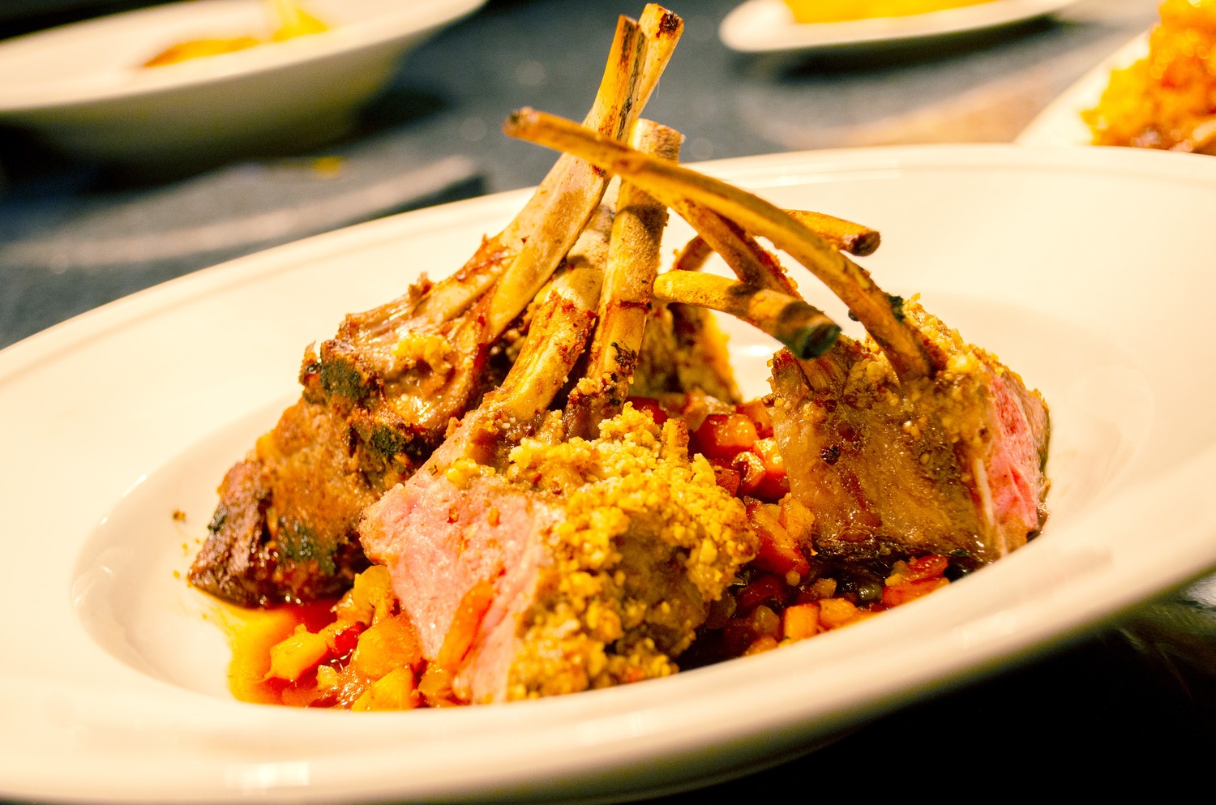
### Please estimate how far the lamb chop at column 404, row 374 lies from the lamb rib bone at column 744, row 218. Give it in centimetres.
7.2

### So how far away from us is the lamb chop at column 404, row 374 in this picture? Give it in centimetres.
21.3

### Between the diced orange carrot at column 466, row 624 and the diced red pepper at column 775, row 542, how far is it? Give it in centimetres.
5.3

